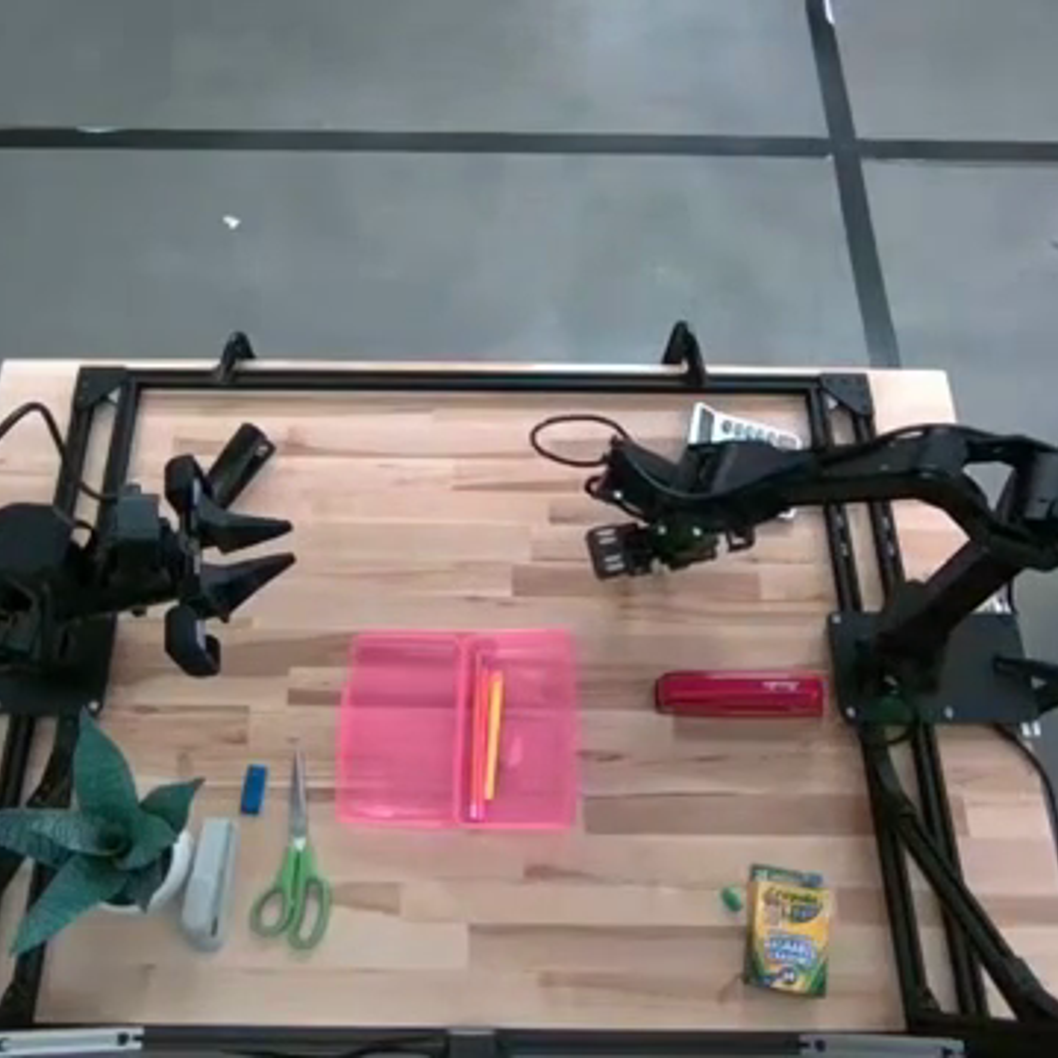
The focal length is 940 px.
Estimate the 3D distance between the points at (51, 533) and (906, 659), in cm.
77.8
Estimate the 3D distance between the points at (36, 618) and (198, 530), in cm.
24.1
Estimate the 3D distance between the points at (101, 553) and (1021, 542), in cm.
70.9
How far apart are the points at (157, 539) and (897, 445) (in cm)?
57.9
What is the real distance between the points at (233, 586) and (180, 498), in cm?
9.6
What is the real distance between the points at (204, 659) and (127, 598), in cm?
8.9
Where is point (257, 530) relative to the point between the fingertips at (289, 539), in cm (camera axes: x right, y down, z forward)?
-2.9, -0.7, 0.8
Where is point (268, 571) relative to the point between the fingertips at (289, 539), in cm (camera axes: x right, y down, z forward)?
-1.6, 2.7, -0.8
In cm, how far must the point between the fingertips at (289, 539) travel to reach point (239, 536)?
4.8
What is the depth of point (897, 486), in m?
0.727
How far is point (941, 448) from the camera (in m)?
0.705
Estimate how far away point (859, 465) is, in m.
0.748
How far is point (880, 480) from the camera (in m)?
0.731
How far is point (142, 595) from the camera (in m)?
0.763
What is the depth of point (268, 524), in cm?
78.3
